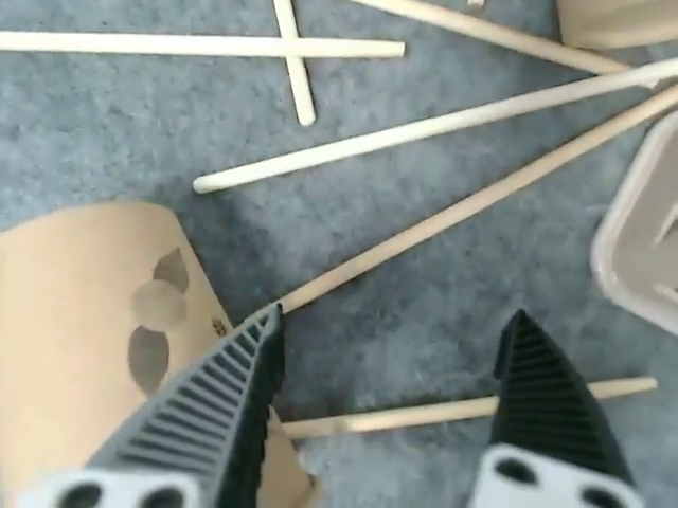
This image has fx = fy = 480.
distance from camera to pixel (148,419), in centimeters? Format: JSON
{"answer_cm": 9}

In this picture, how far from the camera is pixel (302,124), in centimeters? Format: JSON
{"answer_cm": 17}

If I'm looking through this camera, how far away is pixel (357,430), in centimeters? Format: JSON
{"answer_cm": 17}

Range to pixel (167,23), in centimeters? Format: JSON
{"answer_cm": 17}

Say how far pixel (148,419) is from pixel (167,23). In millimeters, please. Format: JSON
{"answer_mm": 139}

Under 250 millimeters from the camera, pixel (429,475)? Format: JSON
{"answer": true}

